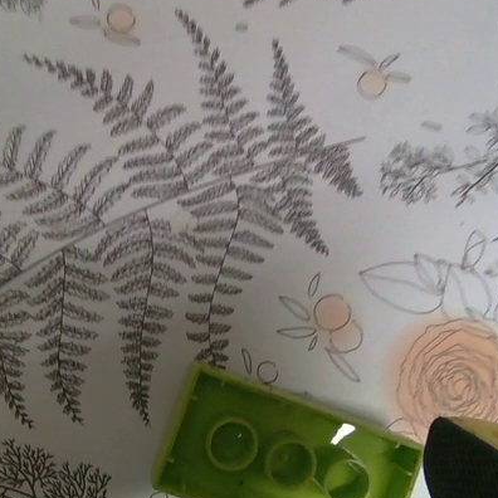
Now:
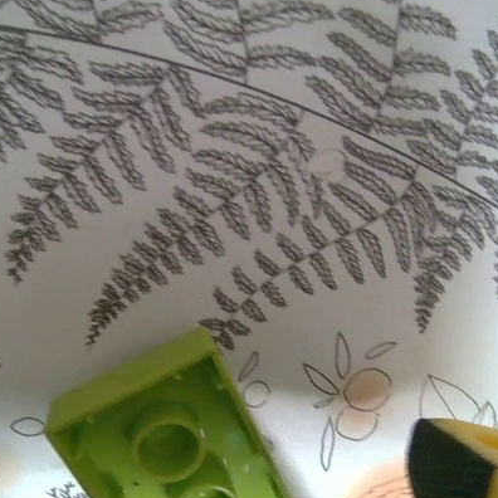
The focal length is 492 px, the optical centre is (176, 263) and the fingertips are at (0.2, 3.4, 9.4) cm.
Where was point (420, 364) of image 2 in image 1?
[346, 271]
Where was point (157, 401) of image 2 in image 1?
[204, 422]
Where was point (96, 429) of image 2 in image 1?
[183, 465]
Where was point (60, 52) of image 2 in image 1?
[7, 291]
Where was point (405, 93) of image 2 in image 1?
[188, 154]
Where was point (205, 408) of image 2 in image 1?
[231, 403]
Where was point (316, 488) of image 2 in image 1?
[363, 398]
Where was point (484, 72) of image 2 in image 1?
[217, 108]
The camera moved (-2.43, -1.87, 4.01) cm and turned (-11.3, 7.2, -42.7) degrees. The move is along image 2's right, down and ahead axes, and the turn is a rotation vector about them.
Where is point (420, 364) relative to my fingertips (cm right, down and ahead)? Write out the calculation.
Same point in image 1: (346, 271)
Lens distortion: small
With the camera's turn undone = (346, 271) rotated by (11.3, -7.2, 42.7) degrees = (269, 271)
Disparity in x = 269 - 420 = -151 px
Pixels from centre = 269 - 176 = 93 px
Depth = (focal length * move right - pixels from centre * move ahead) / disparity = (492 * (-2.43) - 93 * 4.01) / (-151) = (-1195.56 - 372.93) / (-151) = -1568.49 / (-151) = 10.4 cm
Right of the camera = (x - centre x) * depth / focal length = (420 - 176) * 10.4 / 492 = 5.2 cm
Down from the camera = (y - centre y) * depth / focal length = (364 - 263) * 10.4 / 492 = 2.1 cm
From the fingertips = (right, down, depth) - fingertips = (5.2, 2.1, 10.4) - (0.2, 3.4, 9.4) = (5.0, -1.3, 1.0) cm
Between the fingers? no
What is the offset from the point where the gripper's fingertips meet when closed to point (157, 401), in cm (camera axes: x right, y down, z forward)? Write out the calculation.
Same point in image 1: (204, 422)
Lens distortion: small
With the camera's turn undone = (204, 422) rotated by (11.3, -7.2, 42.7) degrees = (69, 286)
Disparity in y = 286 - 401 = -115 px
Pixels from centre = 286 - 263 = 23 px
Depth = (focal length * move down - pixels from centre * move ahead) / disparity = (492 * (-1.87) - 23 * 4.01) / (-115) = (-920.04 - 92.23) / (-115) = -1012.27 / (-115) = 8.8 cm
Right of the camera = (x - centre x) * depth / focal length = (157 - 176) * 8.8 / 492 = -0.3 cm
Down from the camera = (y - centre y) * depth / focal length = (401 - 263) * 8.8 / 492 = 2.5 cm
From the fingertips = (right, down, depth) - fingertips = (-0.3, 2.5, 8.8) - (0.2, 3.4, 9.4) = (-0.5, -0.9, -0.6) cm
Between the fingers? maybe
